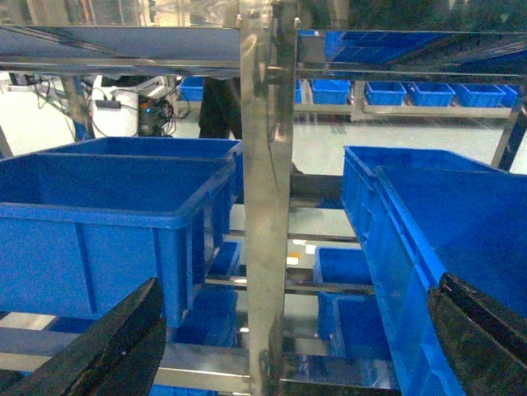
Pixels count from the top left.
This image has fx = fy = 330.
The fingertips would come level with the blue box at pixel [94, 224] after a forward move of 266 mm.
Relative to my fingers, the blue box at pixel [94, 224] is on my left.
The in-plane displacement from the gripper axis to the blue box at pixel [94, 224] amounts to 223 mm left and 156 mm down.
